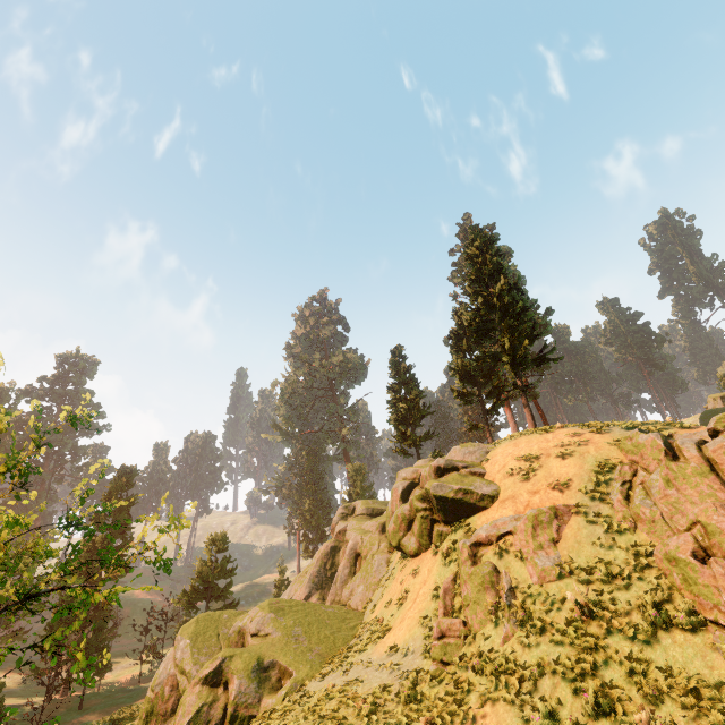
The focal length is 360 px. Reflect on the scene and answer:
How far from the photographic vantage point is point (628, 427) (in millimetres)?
15156

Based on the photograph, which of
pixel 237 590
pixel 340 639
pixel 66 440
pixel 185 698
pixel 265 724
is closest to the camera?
pixel 265 724

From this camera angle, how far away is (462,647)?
37.3ft

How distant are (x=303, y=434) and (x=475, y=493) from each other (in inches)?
2508

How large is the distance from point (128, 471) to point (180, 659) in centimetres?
3798

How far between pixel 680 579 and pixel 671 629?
1.20 metres

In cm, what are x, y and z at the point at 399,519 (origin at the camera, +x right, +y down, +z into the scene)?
(198, 842, 1945)

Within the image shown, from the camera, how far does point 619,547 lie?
1070cm

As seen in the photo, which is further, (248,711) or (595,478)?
(248,711)

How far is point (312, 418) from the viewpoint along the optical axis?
78.6 m

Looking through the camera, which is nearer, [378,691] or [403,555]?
[378,691]

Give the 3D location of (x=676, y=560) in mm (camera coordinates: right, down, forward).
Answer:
(7825, 4921, 9023)

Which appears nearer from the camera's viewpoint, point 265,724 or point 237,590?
point 265,724

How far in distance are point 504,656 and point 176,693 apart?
19419 millimetres

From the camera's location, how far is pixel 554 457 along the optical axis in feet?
49.2

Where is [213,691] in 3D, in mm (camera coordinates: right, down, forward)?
(-6276, 13865, 15273)

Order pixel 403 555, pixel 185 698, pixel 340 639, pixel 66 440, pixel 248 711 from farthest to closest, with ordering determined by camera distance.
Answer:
pixel 66 440, pixel 403 555, pixel 340 639, pixel 185 698, pixel 248 711

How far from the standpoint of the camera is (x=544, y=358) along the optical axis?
2327 centimetres

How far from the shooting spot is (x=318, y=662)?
16.0m

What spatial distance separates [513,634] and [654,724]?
13.4 feet

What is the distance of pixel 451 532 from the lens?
52.5 feet

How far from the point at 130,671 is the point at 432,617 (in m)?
56.0

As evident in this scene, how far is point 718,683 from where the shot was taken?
22.9 ft
